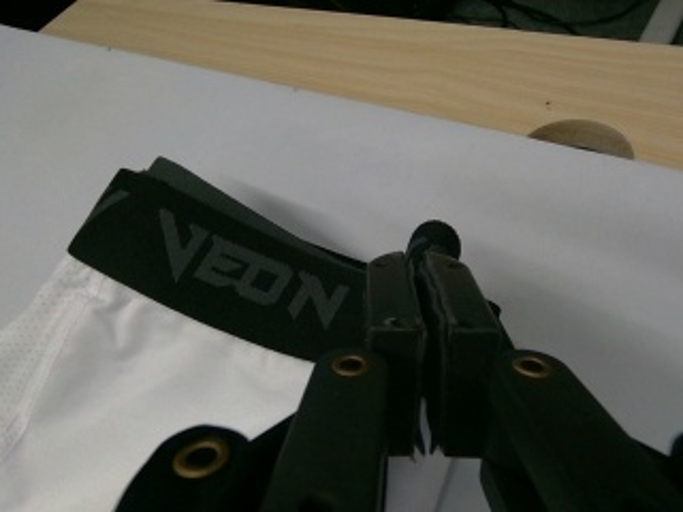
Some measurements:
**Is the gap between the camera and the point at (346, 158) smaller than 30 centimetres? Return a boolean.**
True

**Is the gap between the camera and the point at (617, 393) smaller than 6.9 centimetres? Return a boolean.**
False

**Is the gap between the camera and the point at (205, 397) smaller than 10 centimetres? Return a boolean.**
False

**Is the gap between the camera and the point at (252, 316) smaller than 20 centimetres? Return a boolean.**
True

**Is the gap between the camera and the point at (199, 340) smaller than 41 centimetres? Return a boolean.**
True

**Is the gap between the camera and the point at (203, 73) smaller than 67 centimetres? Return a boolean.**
True

